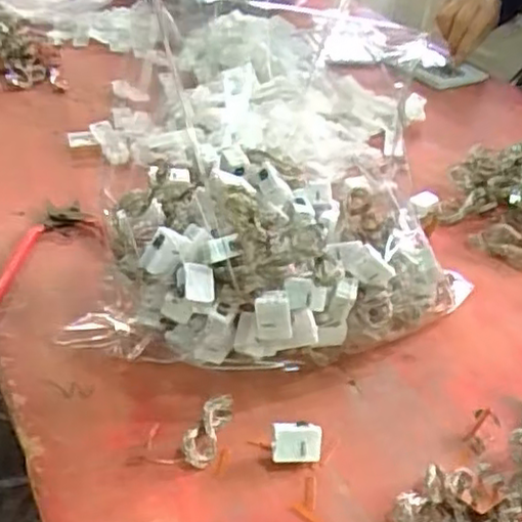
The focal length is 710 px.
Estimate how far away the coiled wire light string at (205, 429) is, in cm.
41.3
